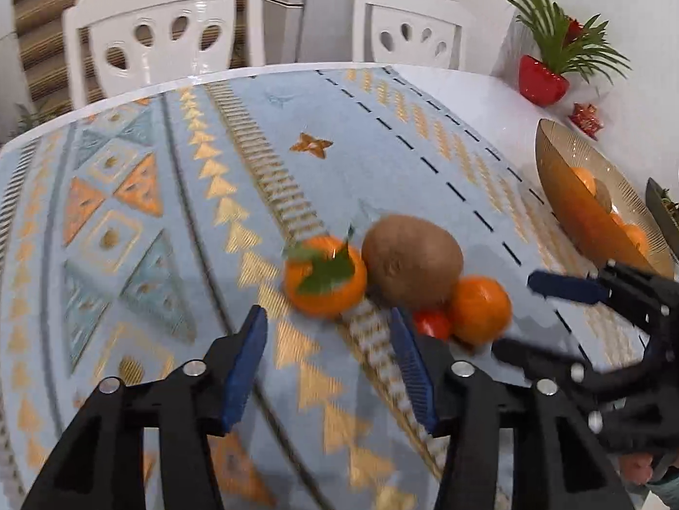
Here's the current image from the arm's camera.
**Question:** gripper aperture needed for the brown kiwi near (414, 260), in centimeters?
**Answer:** Somewhere near 5.6 cm.

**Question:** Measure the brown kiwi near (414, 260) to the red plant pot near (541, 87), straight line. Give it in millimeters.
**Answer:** Looks like 766 mm.

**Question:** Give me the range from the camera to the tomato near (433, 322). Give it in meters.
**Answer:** That's 0.154 m.

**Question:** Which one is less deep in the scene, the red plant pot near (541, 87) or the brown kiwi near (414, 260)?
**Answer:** Should be the brown kiwi.

